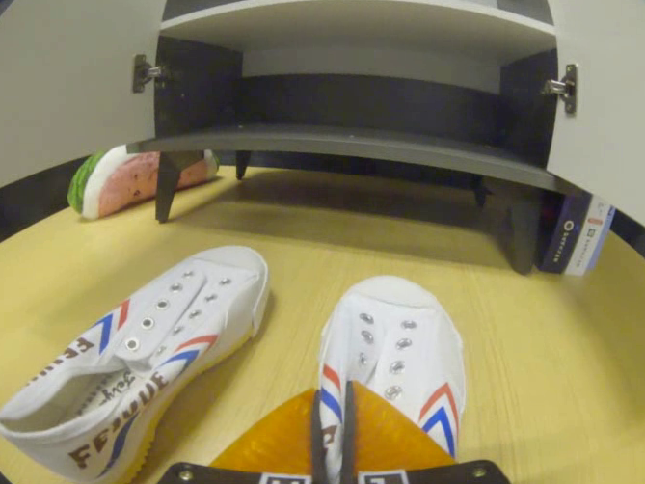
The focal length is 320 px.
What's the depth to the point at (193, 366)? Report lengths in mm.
111
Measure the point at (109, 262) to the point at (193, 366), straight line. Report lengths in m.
0.213
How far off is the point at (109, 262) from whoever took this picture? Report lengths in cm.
25.1
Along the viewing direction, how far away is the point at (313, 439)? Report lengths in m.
0.089
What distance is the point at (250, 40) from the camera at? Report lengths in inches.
15.1
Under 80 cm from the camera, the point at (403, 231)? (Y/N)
Y
